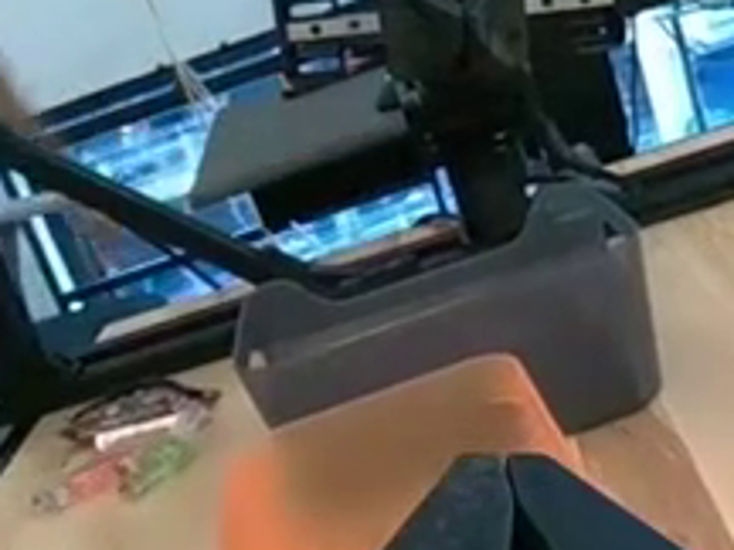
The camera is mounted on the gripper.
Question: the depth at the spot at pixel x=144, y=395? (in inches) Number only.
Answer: 29.7

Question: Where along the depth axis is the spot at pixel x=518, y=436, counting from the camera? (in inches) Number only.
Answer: 17.4

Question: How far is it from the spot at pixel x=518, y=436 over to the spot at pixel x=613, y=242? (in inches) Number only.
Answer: 3.9

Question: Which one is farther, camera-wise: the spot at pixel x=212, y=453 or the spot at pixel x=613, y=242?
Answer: spot at pixel x=212, y=453

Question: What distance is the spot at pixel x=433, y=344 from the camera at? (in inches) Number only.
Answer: 19.0

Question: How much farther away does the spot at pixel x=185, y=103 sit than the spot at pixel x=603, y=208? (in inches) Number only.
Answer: 110.3

